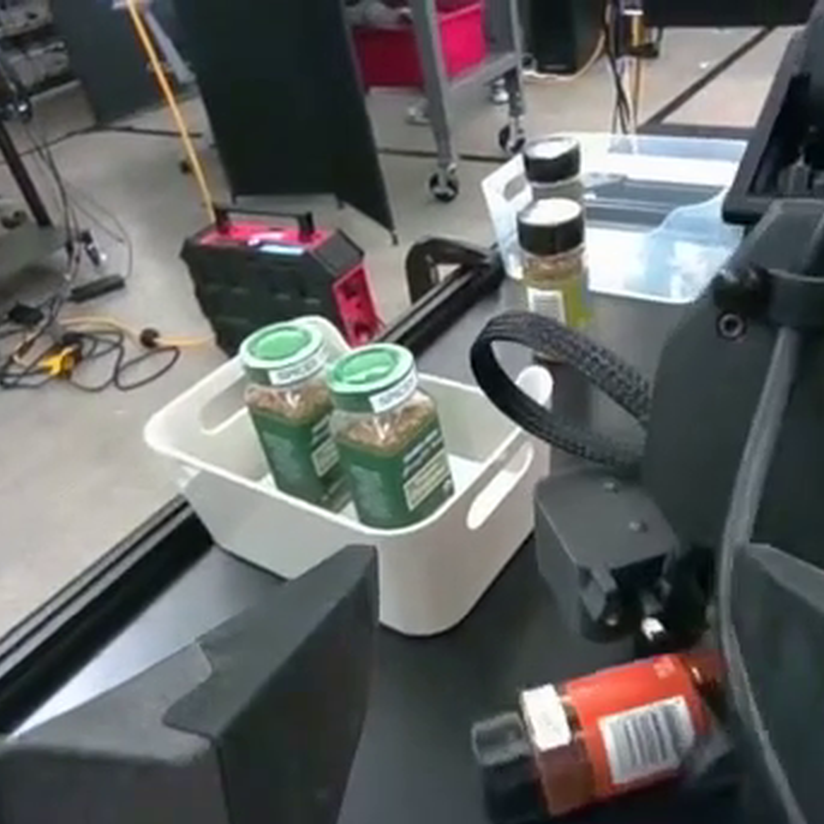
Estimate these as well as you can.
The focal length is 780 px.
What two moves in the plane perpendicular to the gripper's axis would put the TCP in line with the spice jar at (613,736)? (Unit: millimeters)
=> 35 mm to the right, then 141 mm down
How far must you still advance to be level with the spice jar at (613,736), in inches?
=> 5.1 in
